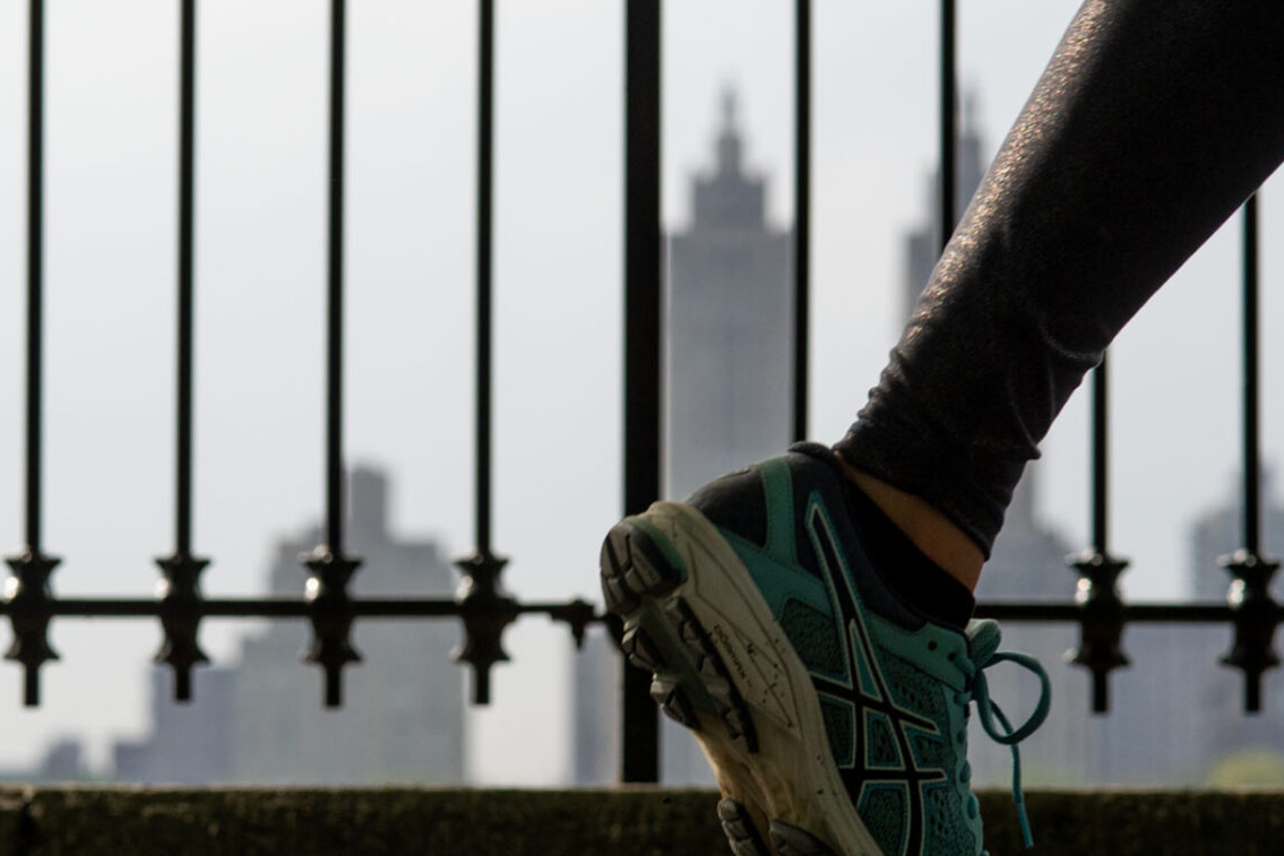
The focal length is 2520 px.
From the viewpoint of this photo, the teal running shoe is 39 inches away.
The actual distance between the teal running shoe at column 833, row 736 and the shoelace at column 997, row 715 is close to 6 inches.
